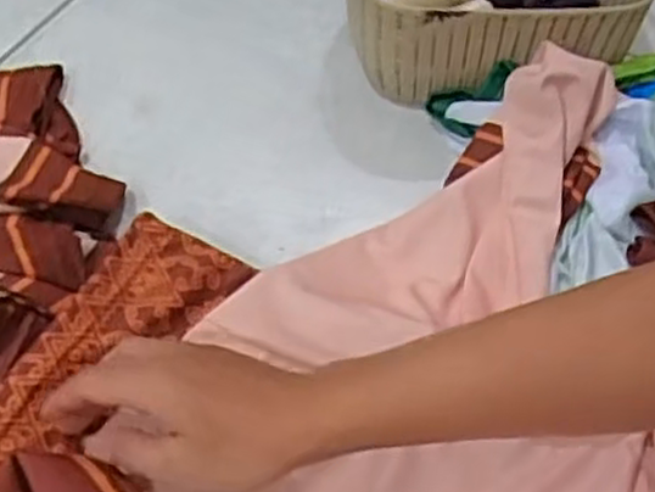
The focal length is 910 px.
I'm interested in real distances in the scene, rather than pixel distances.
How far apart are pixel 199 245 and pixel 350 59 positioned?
0.857ft

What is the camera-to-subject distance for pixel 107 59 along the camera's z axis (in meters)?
0.779

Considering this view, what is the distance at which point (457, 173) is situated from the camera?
2.248 feet

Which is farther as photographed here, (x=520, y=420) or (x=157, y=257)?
(x=157, y=257)

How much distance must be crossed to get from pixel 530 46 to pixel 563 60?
0.071m

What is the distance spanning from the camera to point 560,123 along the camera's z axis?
0.637 m

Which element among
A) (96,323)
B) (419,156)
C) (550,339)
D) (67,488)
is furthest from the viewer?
(419,156)

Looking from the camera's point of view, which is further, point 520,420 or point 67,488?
point 67,488

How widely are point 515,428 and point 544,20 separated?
365 millimetres

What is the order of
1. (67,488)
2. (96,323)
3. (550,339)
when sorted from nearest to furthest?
(550,339) → (67,488) → (96,323)

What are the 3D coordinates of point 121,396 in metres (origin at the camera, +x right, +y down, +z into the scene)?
(-0.103, 0.076, 0.475)

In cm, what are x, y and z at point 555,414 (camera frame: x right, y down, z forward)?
(11.0, 8.1, 43.0)

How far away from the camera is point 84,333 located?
1.906ft

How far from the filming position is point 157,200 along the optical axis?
2.276ft

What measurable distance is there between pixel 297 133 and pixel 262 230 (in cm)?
11.8

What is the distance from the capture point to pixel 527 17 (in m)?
0.679

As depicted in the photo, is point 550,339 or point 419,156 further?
point 419,156

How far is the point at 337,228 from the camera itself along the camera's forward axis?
682 mm

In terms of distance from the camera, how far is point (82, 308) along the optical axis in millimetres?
589

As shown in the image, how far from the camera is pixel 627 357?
406mm

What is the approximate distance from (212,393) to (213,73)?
39.3 cm

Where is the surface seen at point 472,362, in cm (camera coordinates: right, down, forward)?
(7.1, 5.6, 43.6)

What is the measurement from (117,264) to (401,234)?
7.73 inches
